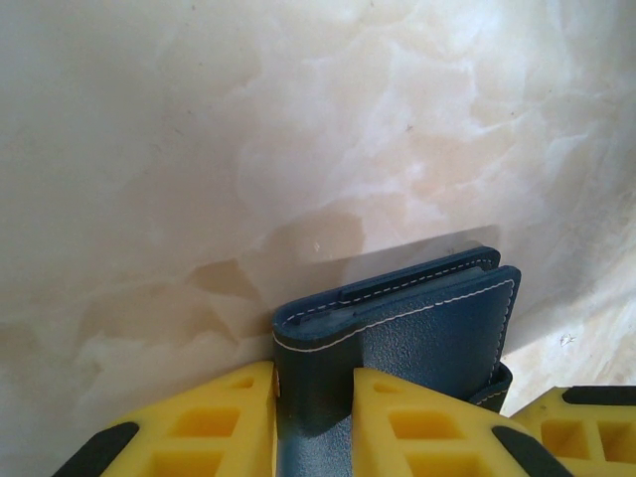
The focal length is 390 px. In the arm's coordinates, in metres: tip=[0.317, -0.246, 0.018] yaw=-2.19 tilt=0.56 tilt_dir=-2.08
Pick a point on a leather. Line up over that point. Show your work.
Leather: at (427, 339)
Going straight down, the gripper lands at: (314, 384)
Offset right in the image ~ 0.028 m
Offset up in the image ~ 0.008 m
Image right, in the arm's axes = (cos(yaw), sin(yaw)) = (cos(-2.19), sin(-2.19)) = (-0.580, -0.814)
Image up, in the arm's axes = (-sin(yaw), cos(yaw)) = (0.814, -0.580)
Move = offset right * image right + offset up * image up = 0.028 * (-0.580, -0.814) + 0.008 * (0.814, -0.580) = (-0.010, -0.027) m
Goal = tip + move = (0.317, -0.246) + (-0.010, -0.027) = (0.307, -0.273) m
Distance to move = sqrt((-0.010)**2 + (-0.027)**2) = 0.029 m
Lined up already (within 0.02 m)? 0.029 >= 0.02, so no
